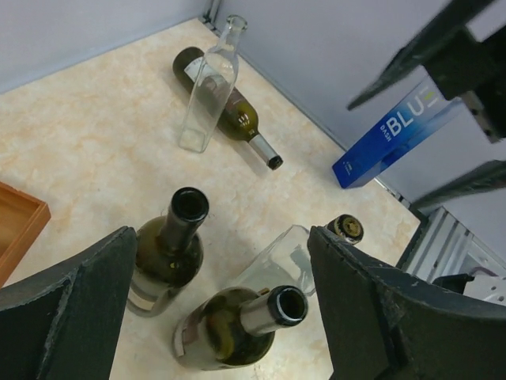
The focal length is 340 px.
<question>After going 4.1 centimeters forward, am I still short of the wine bottle near 224,336? (Y/N)</question>
<answer>N</answer>
